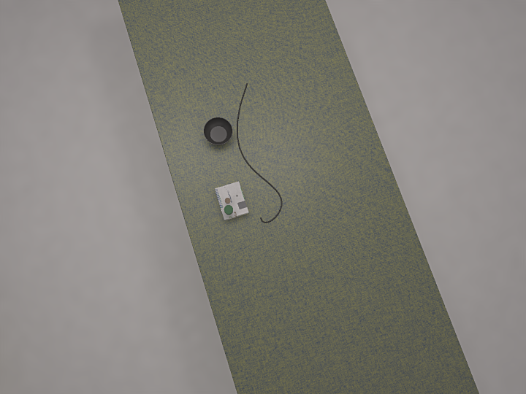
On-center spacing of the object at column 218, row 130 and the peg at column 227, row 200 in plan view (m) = 0.230
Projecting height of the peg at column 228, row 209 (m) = 0.029
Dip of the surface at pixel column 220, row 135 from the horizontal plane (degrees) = 0
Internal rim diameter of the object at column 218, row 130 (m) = 0.092
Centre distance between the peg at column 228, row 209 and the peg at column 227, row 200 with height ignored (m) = 0.031
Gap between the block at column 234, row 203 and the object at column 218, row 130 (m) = 0.129
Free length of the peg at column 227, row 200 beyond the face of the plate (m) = 0.008
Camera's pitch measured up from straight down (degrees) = 10
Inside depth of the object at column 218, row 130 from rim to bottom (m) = 0.030
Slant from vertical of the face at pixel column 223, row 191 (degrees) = 90
